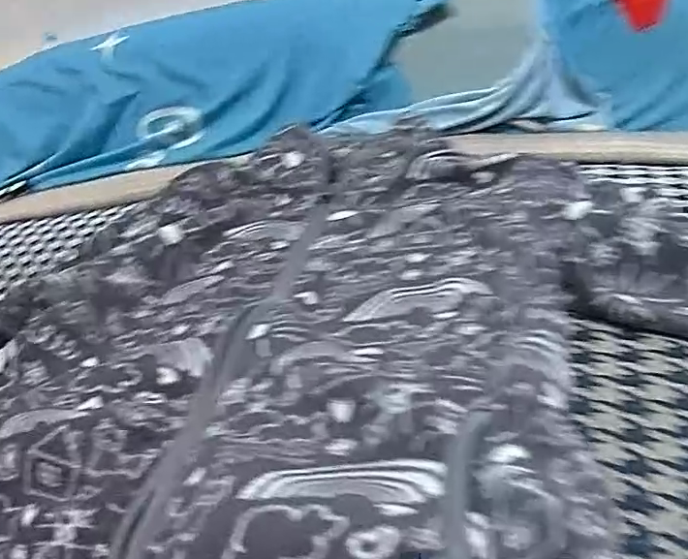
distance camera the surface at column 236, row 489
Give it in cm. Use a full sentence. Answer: Looking through the camera, the surface at column 236, row 489 is about 27.6 centimetres away.
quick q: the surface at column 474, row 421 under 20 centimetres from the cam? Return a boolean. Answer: false
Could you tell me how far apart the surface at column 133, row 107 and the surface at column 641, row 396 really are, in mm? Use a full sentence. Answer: The surface at column 133, row 107 and the surface at column 641, row 396 sit about 616 millimetres from each other.
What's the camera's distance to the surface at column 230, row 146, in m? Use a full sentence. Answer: The camera is separated from the surface at column 230, row 146 by 0.715 metres.
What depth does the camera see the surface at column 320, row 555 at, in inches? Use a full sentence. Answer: The distance between the lens and the surface at column 320, row 555 is 9.4 inches.
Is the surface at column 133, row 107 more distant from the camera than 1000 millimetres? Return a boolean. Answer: false
